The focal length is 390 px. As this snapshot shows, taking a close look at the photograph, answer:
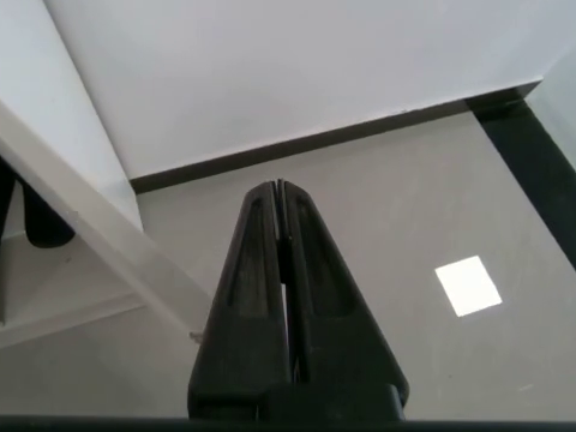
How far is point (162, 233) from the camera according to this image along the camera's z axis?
0.921 m

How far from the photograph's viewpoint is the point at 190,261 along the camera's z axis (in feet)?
2.960

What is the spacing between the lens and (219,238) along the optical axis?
93.0cm

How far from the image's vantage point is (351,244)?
0.995 m

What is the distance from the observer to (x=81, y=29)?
45.4 centimetres

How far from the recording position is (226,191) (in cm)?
92.2

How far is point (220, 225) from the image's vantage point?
940 millimetres

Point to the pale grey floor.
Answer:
[407, 180]
